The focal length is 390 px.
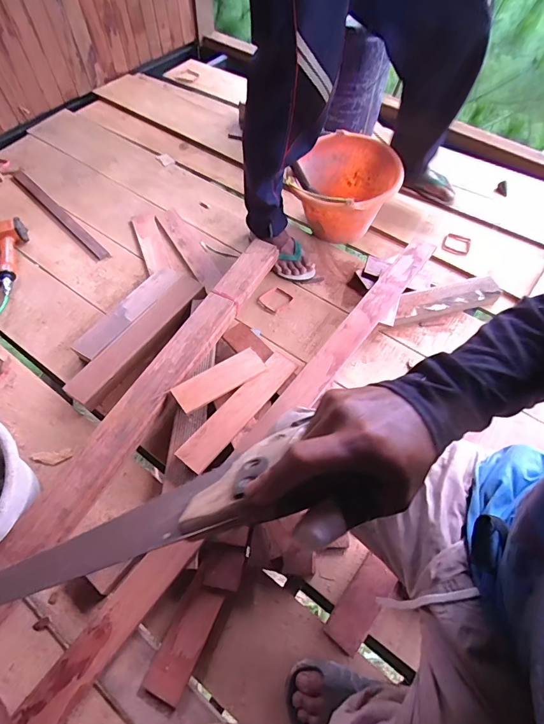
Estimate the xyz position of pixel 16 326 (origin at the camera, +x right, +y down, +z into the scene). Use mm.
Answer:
(-655, -92, 1010)

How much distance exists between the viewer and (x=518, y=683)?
370 millimetres

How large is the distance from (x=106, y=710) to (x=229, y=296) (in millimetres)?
802

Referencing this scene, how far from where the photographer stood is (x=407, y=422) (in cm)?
27.1

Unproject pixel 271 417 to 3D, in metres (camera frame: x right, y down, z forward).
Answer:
(-0.002, 0.115, 0.823)

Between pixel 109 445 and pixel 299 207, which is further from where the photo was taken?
pixel 299 207

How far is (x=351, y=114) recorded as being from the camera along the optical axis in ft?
4.418

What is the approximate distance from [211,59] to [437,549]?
2273 mm

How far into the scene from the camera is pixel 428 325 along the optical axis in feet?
3.452

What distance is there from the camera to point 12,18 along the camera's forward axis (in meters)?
1.302

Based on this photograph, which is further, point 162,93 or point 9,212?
point 162,93

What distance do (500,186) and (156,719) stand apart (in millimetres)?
1708

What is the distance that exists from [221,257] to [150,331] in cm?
35.0

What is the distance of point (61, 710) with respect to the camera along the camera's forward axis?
60.2cm

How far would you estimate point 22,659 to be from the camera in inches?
26.04

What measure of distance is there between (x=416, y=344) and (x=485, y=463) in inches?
20.58

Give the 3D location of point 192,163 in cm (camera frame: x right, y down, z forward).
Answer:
(-27.9, -69.7, 138.7)

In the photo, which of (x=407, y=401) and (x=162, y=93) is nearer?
(x=407, y=401)

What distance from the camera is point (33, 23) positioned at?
1.348 meters

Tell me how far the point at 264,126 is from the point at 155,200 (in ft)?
1.918

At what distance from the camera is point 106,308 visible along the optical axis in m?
1.054

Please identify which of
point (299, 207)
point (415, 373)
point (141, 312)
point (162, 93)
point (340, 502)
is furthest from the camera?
point (162, 93)

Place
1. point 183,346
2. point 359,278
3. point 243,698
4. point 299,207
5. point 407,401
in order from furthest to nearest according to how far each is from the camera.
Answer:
point 299,207 → point 359,278 → point 183,346 → point 243,698 → point 407,401
